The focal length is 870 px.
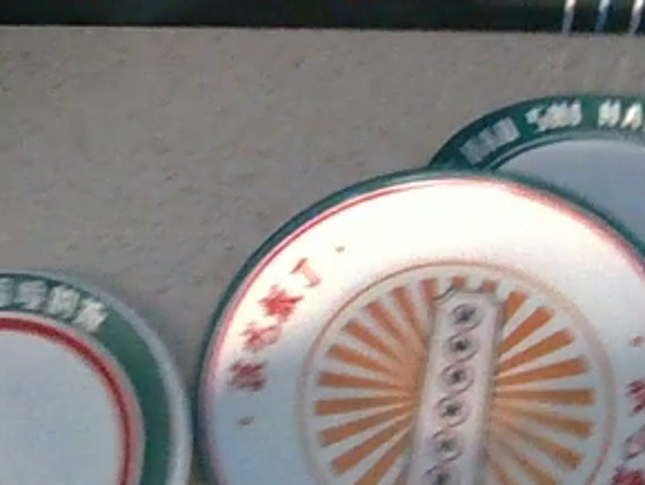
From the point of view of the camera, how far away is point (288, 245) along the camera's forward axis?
1.183 ft

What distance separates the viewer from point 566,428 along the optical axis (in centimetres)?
30.7

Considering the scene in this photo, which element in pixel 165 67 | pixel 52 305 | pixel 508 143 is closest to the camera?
pixel 52 305

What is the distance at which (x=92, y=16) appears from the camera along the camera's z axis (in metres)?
0.525

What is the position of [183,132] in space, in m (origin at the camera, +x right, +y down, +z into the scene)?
(-0.074, -0.058, 0.455)

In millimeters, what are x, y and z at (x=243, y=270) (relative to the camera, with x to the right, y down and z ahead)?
(-32, 11, 354)

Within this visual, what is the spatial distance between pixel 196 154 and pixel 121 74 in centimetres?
8.8

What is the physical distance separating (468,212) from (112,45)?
0.266 meters

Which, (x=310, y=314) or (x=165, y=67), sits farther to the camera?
(x=165, y=67)

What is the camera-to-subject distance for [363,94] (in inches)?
18.55

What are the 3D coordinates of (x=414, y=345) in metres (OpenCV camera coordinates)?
(0.034, 0.039, 0.336)

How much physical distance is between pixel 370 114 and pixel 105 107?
0.478ft

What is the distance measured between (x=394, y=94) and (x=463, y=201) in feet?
0.433

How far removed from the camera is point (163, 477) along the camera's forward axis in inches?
12.14

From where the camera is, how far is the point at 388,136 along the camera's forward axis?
1.464ft

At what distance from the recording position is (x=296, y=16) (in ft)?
1.676

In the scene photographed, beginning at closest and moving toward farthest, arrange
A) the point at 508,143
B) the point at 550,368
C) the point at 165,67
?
the point at 550,368, the point at 508,143, the point at 165,67

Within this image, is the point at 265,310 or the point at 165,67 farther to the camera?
the point at 165,67

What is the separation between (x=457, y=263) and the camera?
0.350 meters

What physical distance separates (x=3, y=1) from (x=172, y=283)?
25.4 centimetres

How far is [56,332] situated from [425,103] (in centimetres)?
22.5

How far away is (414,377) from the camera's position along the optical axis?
328 mm

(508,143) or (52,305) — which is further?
(508,143)
